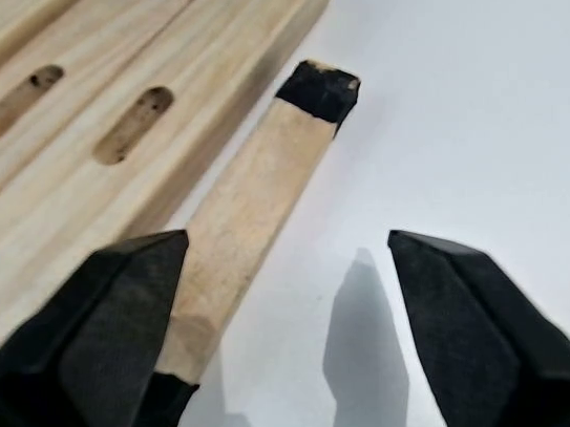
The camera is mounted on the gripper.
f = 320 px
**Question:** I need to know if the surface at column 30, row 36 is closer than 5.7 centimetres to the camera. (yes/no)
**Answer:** No.

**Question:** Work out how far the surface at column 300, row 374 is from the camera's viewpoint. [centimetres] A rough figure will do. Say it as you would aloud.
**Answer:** Ten centimetres.

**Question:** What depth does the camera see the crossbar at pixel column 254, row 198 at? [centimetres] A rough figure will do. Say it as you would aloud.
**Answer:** Eleven centimetres.

